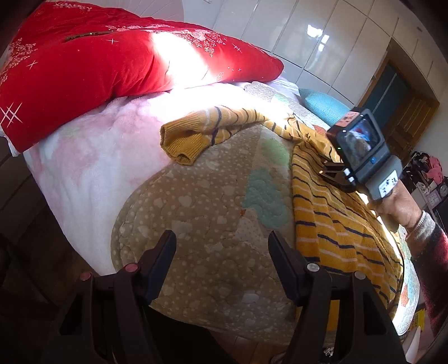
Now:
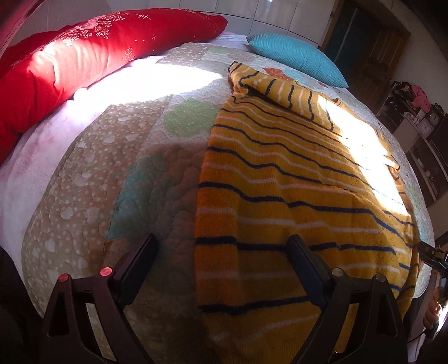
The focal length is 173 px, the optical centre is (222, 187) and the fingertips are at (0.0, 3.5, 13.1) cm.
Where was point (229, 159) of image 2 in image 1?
[307, 187]
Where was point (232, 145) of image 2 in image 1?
[306, 180]
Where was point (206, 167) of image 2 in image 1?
[296, 187]
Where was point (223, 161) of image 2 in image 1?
[304, 187]
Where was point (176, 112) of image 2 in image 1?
[267, 145]
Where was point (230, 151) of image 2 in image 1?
[306, 183]
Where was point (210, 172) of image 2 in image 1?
[299, 191]
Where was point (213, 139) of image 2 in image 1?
[295, 172]
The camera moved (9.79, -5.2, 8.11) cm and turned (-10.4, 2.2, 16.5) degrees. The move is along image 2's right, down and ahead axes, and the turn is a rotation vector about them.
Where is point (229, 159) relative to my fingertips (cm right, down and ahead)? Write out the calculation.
Same point in image 1: (307, 187)
Lens distortion: too large to triangulate
Estimated depth ≈ 15.1 cm
Right of the camera = (x - centre x) * depth / focal length = (229 - 222) * 15.1 / 173 = 0.6 cm
Down from the camera = (y - centre y) * depth / focal length = (159 - 187) * 15.1 / 173 = -2.4 cm
From the fingertips = (right, down, depth) - fingertips = (0.6, -2.4, 15.1) - (0.0, 3.5, 13.1) = (0.6, -5.9, 2.0) cm
Is that point where the fingertips would close? no
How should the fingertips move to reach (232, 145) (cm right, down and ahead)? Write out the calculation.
Same point in image 1: (306, 180)
Lens distortion: too large to triangulate
Estimated depth ≈ 16.5 cm
Right of the camera = (x - centre x) * depth / focal length = (232 - 222) * 16.5 / 173 = 1.0 cm
Down from the camera = (y - centre y) * depth / focal length = (145 - 187) * 16.5 / 173 = -4.0 cm
From the fingertips = (right, down, depth) - fingertips = (1.0, -4.0, 16.5) - (0.0, 3.5, 13.1) = (1.0, -7.5, 3.4) cm
Is that point where the fingertips would close? no
